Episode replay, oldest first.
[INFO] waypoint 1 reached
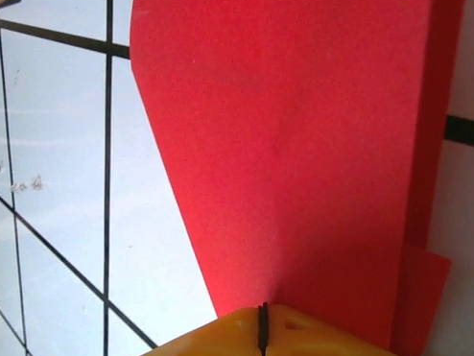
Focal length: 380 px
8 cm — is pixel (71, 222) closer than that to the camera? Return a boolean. False
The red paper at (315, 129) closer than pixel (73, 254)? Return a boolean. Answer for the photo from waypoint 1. True
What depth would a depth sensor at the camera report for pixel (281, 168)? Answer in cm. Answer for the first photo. 7.5
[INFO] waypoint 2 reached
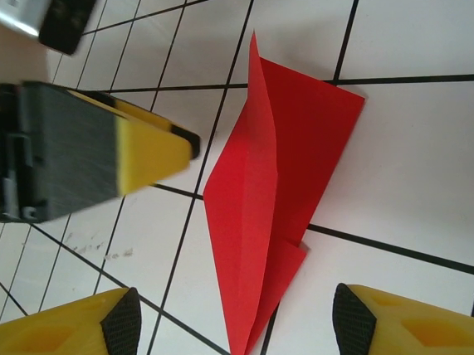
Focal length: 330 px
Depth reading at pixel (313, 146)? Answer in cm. 22.2
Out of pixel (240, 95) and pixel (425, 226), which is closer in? pixel (425, 226)
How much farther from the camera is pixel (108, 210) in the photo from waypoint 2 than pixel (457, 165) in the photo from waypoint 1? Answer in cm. 28.8
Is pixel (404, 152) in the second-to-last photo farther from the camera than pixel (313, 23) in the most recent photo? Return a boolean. False
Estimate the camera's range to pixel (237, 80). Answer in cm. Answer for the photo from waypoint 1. 7.8
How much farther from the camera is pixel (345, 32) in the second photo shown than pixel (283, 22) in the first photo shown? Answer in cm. 16.5
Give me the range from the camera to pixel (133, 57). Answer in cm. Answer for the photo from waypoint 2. 40.2
